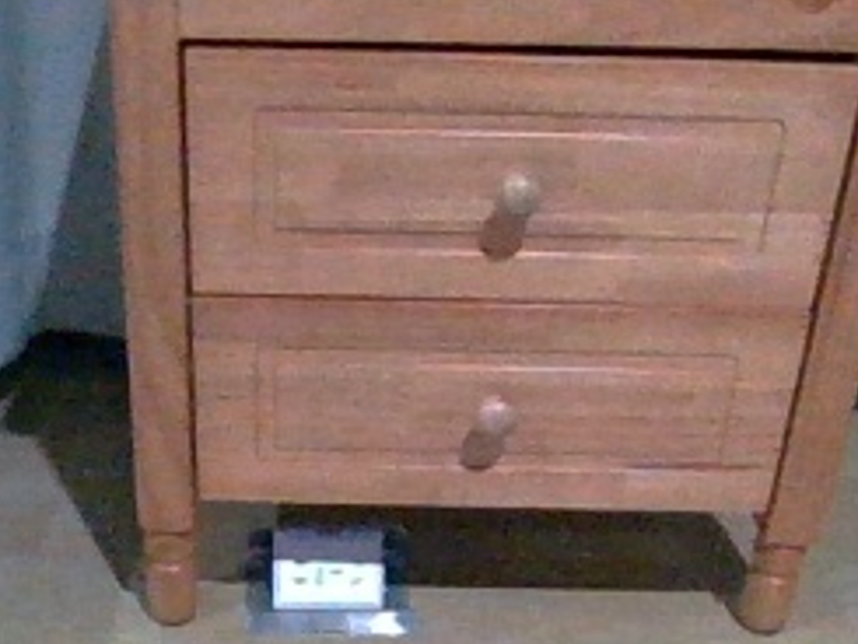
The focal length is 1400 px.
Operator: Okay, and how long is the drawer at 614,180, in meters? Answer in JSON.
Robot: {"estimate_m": 0.366}
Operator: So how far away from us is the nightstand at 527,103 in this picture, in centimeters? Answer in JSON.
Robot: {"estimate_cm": 76.7}
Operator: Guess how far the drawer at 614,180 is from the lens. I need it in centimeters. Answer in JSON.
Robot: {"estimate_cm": 78.9}
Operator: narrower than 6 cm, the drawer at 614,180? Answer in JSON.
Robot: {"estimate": false}
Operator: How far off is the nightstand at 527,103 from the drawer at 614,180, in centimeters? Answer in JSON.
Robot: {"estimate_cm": 6.8}
